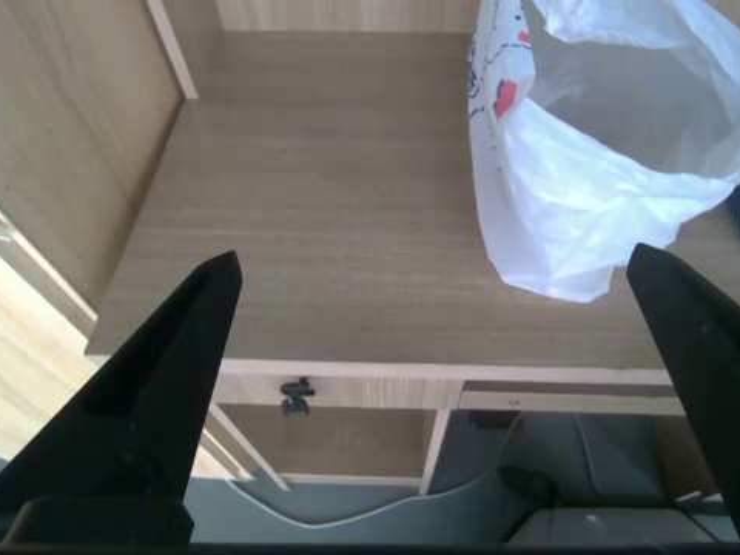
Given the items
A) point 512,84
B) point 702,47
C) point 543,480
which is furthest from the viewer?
point 543,480

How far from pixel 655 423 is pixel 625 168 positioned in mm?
920

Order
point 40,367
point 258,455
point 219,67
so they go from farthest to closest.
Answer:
1. point 258,455
2. point 219,67
3. point 40,367

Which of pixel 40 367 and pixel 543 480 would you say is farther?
pixel 543 480

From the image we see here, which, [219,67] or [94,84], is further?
[219,67]

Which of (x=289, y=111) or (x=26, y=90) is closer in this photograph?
(x=26, y=90)

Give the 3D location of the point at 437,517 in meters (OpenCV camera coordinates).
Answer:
(0.124, 0.456, 0.958)

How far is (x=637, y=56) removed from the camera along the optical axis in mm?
464

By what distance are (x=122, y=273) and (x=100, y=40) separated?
20.0cm

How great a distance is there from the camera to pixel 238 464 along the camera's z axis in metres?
0.90

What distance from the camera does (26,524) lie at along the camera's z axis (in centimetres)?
6.1

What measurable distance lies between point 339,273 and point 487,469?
28.64 inches

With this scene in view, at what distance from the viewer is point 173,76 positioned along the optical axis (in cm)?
56.2

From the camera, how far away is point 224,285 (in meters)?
0.12

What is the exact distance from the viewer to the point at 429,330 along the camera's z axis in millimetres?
409

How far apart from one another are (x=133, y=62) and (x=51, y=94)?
0.12 metres

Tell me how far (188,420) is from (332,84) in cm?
55.9

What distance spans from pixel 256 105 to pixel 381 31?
20.3 cm

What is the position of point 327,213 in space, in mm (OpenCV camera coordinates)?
(-42, -60, 482)

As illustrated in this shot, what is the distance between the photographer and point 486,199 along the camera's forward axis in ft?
1.32

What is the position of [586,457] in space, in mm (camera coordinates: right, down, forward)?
(432, 362, 1010)

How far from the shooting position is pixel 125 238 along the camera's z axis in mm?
501

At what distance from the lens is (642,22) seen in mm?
433
